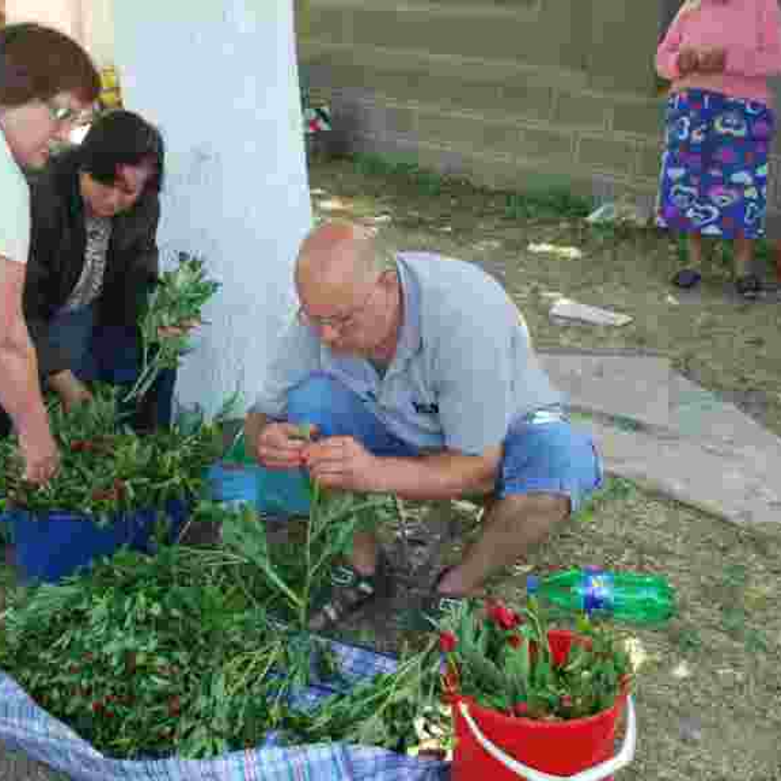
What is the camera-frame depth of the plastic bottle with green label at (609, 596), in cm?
329.5
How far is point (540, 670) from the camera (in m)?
2.328
